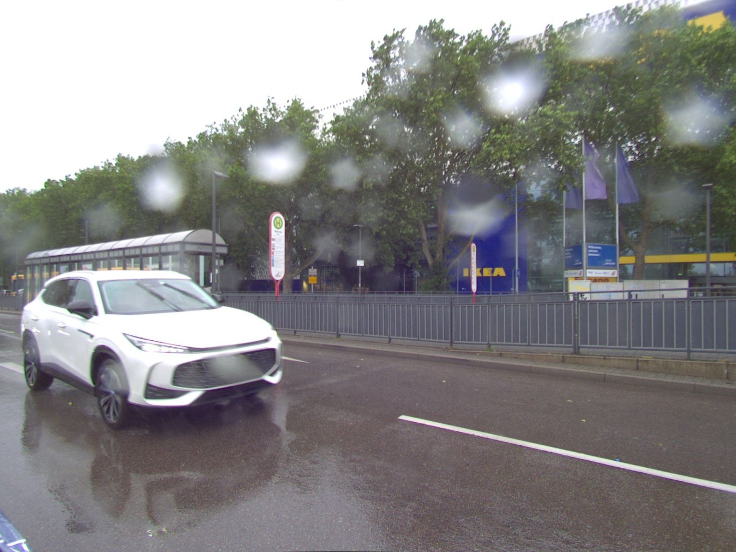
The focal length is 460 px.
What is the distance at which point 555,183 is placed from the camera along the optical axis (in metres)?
27.6

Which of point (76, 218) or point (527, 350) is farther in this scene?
point (76, 218)

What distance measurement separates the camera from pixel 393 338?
9.57 m

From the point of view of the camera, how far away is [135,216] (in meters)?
52.0

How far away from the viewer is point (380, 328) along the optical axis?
963 centimetres

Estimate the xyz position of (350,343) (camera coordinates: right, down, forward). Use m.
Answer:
(-0.39, 1.39, 9.73)

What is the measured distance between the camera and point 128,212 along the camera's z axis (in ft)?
171

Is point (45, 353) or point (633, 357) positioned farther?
point (633, 357)

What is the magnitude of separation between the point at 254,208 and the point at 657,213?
1221 inches

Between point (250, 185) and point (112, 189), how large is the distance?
29.4 meters

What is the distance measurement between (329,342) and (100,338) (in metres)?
5.71

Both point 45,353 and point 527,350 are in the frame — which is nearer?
point 45,353

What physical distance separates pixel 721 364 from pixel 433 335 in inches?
169

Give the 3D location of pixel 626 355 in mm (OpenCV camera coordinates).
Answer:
(3774, 1128, 6957)

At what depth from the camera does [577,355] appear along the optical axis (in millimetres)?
7262

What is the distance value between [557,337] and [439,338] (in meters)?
2.12

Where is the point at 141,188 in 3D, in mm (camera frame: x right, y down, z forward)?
(-26308, -9861, 51863)

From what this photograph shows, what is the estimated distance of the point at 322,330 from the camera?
35.0 ft

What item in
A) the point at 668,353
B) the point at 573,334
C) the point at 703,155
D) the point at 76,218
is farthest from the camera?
the point at 76,218

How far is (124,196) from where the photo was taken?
50.4 meters

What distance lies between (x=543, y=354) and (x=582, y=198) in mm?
25788

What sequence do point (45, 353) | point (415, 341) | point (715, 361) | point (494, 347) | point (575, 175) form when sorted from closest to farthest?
1. point (45, 353)
2. point (715, 361)
3. point (494, 347)
4. point (415, 341)
5. point (575, 175)

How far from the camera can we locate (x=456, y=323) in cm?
860
